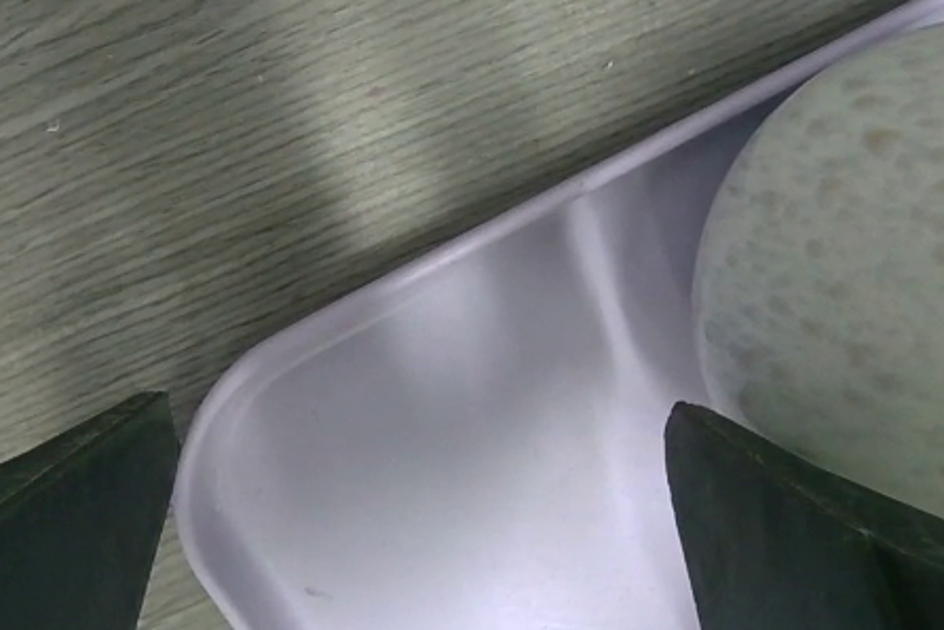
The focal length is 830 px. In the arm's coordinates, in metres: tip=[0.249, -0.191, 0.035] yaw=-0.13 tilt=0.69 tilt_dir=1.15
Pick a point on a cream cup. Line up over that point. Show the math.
Cream cup: at (928, 297)
Where the gripper would land: (396, 382)
Offset right in the image ≈ 0.056 m
Offset up in the image ≈ 0.029 m
Image right, in the arm's axes = (cos(yaw), sin(yaw)) = (cos(-0.13), sin(-0.13)) = (0.992, -0.130)
Image up, in the arm's axes = (-sin(yaw), cos(yaw)) = (0.130, 0.992)
Move = offset right · image right + offset up · image up = 0.056 · (0.992, -0.130) + 0.029 · (0.130, 0.992) = (0.059, 0.021) m
New position = tip + move = (0.249, -0.191) + (0.059, 0.021) = (0.308, -0.170) m
Length of the move = √(0.059² + 0.021²) = 0.063 m
Already lined up (within 0.02 m)? 0.063 ≥ 0.02, so no
